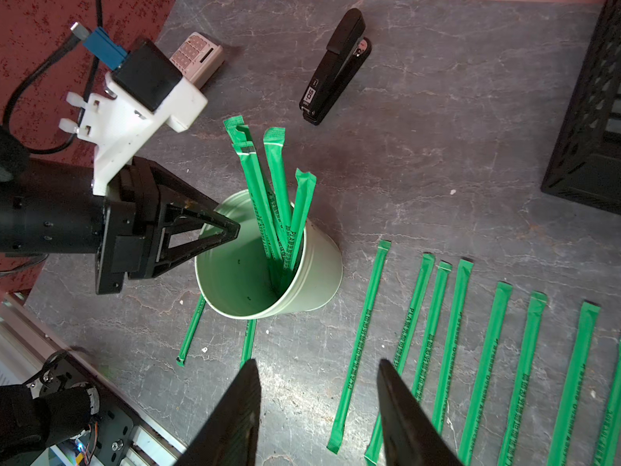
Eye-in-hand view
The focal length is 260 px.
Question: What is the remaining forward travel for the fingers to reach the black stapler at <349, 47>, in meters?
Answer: 0.383

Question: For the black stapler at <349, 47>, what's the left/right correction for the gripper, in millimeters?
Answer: 38 to the right

